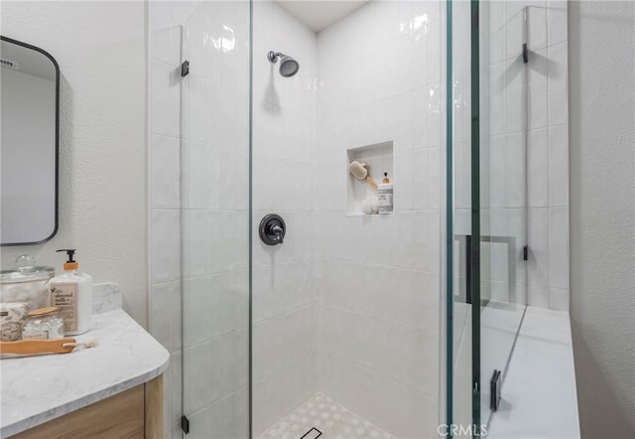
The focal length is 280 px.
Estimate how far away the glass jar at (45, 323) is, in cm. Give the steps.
Edge pixels: (24, 323), (63, 323)
Actual size ~ 8.7 cm
Size in the image = 63 - 24 = 39 px
Distance = focal length * actual size / size in the image = 280 * 8.7 / 39 = 62.5 cm
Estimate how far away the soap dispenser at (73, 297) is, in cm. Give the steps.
Edge pixels: (70, 248), (70, 336)
Actual size ~ 21.3 cm
Size in the image = 336 - 248 = 88 px
Distance = focal length * actual size / size in the image = 280 * 21.3 / 88 = 67.8 cm
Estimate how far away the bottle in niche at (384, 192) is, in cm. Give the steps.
Edge pixels: (385, 171), (385, 213)
Actual size ~ 22.1 cm
Size in the image = 213 - 171 = 42 px
Distance = focal length * actual size / size in the image = 280 * 22.1 / 42 = 147.3 cm
